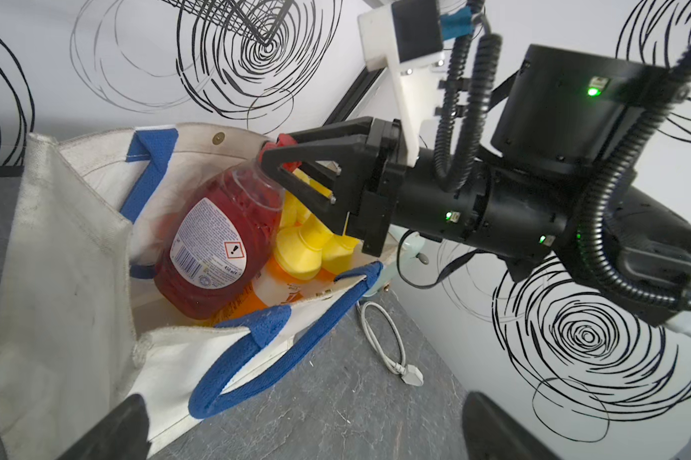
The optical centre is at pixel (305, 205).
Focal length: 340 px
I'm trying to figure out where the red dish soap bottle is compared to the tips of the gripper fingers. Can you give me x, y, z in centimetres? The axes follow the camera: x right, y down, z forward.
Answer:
(-7.7, -1.9, 19.7)
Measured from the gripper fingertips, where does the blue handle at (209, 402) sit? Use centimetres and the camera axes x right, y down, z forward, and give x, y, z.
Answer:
(-6.4, 6.8, 13.0)
